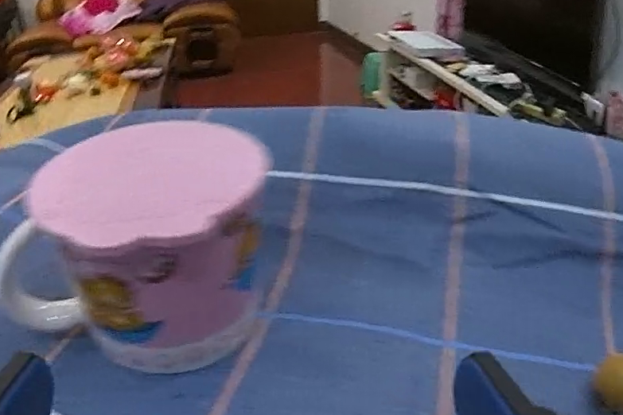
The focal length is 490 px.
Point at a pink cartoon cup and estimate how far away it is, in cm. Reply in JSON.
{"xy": [147, 211], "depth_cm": 17.2}
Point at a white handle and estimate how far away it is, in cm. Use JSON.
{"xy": [46, 315], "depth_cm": 21.7}
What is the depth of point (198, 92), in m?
2.915
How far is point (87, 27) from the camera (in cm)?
286.3
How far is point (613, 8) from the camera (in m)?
1.125
